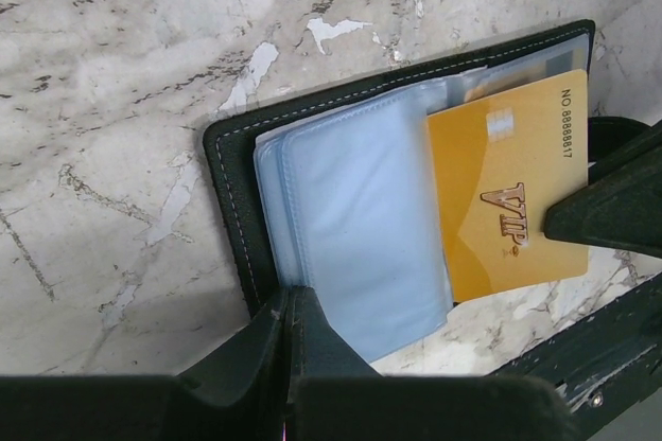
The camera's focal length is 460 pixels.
Looking at the gold VIP card, how wide is it in centimetres? Roughly is fine. Just the number.
=> 5
Along the viewing direction, how far away is the gold VIP card in centimetres? Roughly is fine. Just the number.
=> 15
